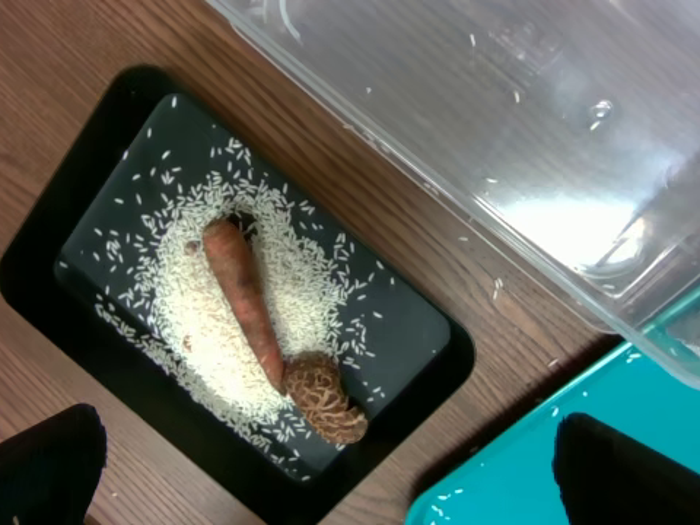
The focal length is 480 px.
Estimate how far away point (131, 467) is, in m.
0.369
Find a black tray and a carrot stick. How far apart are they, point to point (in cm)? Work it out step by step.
Black tray: pixel (53, 274), depth ≈ 34.6 cm
Carrot stick: pixel (231, 257), depth ≈ 29.9 cm
Gap in the image plane ≈ 14.2 cm
Depth gap = 34.6 − 29.9 = 4.7 cm
Straight-line distance = √(gap in the image plane² + depth gap²) = √(14.2² + 4.7²) = 15.0 cm
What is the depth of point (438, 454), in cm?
33.1
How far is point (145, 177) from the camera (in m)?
0.320
